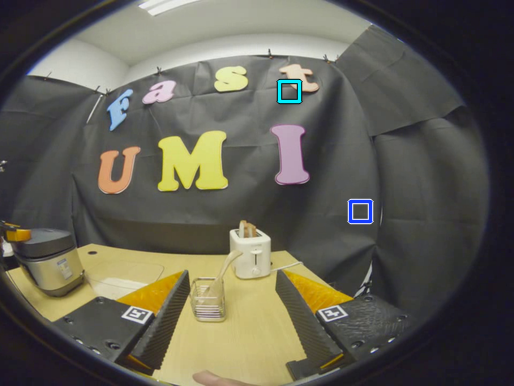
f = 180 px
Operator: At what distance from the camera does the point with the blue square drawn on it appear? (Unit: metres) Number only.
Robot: 0.737
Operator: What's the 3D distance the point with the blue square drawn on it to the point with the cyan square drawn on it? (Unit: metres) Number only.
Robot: 0.782
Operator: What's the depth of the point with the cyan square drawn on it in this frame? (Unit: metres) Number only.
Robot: 0.813
